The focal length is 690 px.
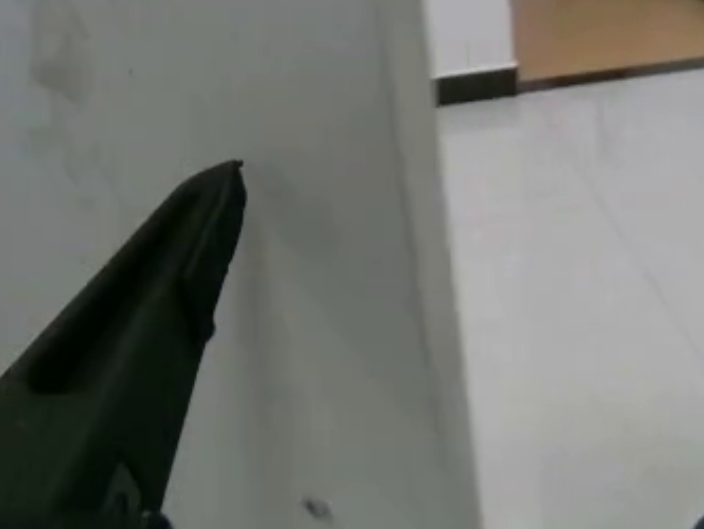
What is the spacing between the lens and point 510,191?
4.204 feet

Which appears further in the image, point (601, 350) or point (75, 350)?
point (601, 350)

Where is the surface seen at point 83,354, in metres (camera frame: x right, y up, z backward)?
(-0.032, -0.011, -0.091)

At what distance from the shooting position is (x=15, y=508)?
0.071 metres

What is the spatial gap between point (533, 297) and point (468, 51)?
760mm

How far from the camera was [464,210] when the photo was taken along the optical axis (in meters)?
1.244

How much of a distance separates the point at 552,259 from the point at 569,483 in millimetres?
426

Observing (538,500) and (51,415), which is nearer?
(51,415)

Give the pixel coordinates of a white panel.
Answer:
(87, 92)

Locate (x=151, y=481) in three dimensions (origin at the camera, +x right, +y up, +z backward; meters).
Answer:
(-0.025, -0.027, -0.093)

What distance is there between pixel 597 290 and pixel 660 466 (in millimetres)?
320

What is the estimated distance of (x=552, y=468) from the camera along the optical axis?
2.606 feet

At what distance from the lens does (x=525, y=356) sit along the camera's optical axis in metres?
0.939

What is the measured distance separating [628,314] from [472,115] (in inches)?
28.69

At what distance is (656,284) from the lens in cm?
102.0

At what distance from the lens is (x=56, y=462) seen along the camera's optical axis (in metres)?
0.075

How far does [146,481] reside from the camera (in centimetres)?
9.2
